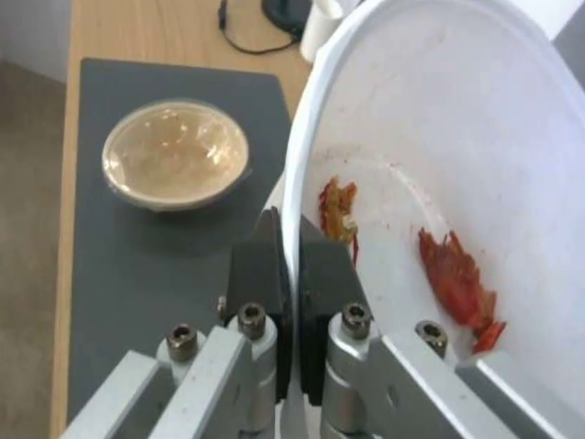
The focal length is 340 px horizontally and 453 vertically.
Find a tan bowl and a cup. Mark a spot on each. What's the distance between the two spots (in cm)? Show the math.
Tan bowl: at (176, 153), depth ≈ 55.3 cm
Cup: at (327, 14), depth ≈ 74.0 cm
Gap in the image plane ≈ 38.6 cm
Depth gap = 74.0 - 55.3 = 18.7 cm
Total distance = √(gap in the image plane² + depth gap²) = √(38.6² + 18.7²) = 42.9 cm
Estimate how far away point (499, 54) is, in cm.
17.5
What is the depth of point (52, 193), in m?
1.380
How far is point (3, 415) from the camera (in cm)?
103.5
